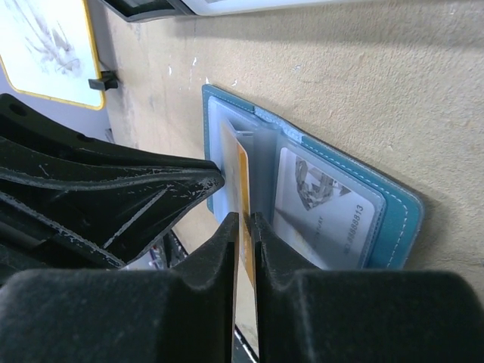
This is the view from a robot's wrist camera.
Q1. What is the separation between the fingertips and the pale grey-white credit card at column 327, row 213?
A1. Roughly 0.043 m

